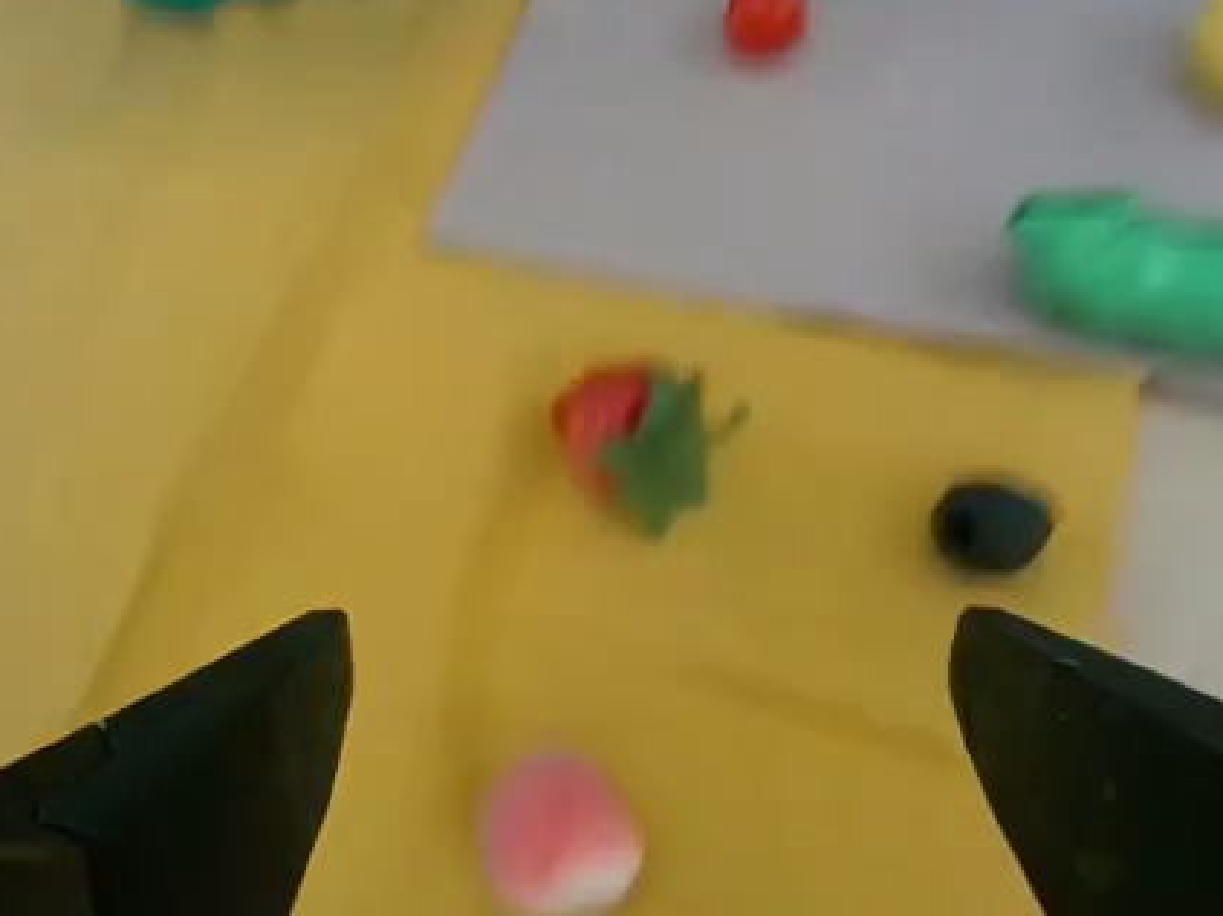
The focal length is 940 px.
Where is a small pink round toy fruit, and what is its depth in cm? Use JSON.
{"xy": [559, 836], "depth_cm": 17.2}
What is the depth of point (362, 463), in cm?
23.1
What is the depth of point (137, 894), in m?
0.07
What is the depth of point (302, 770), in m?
0.10
